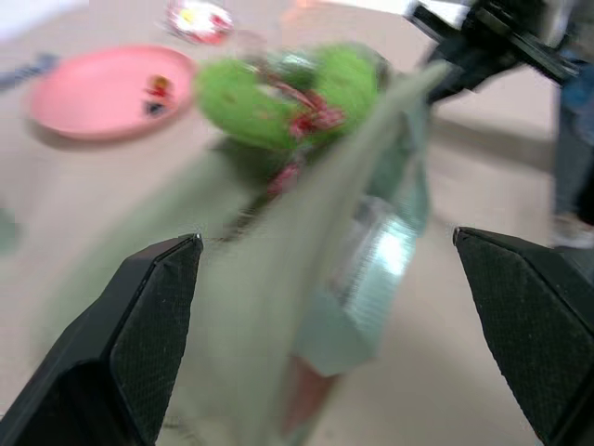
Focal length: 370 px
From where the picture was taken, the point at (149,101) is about 439 millimeters away.
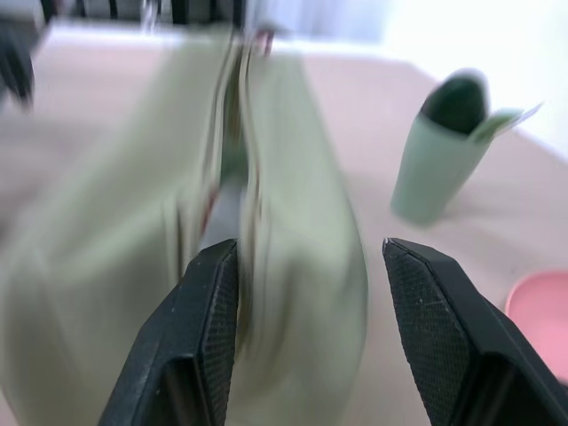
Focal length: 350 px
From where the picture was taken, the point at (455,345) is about 64 millimeters away.
